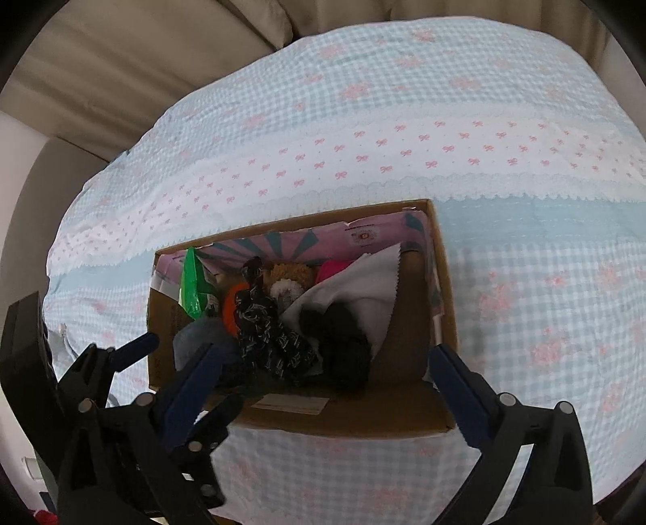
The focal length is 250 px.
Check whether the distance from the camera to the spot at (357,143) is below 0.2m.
No.

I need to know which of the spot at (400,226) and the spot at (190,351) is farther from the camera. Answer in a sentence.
It would be the spot at (190,351).

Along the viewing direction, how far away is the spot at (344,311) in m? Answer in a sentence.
It's 0.215m away.

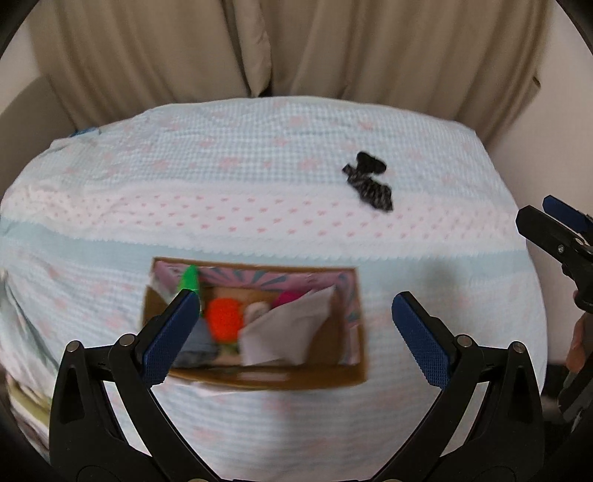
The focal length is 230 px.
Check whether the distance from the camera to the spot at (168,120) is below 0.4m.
No.

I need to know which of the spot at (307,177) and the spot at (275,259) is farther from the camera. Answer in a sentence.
It would be the spot at (307,177).

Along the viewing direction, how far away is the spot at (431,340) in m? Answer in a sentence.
It's 0.067m away.

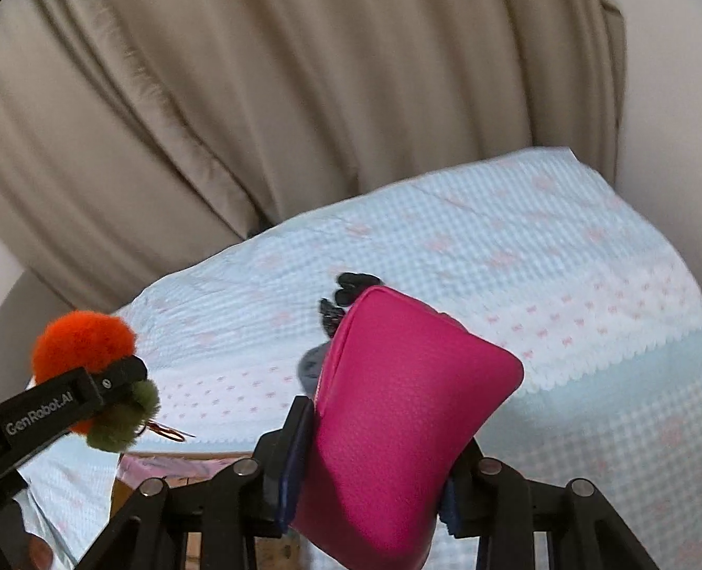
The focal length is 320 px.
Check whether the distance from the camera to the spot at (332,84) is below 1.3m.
Yes.

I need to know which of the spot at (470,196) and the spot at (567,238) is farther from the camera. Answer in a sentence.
It would be the spot at (470,196).

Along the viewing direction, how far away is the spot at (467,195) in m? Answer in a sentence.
It's 0.596m away.

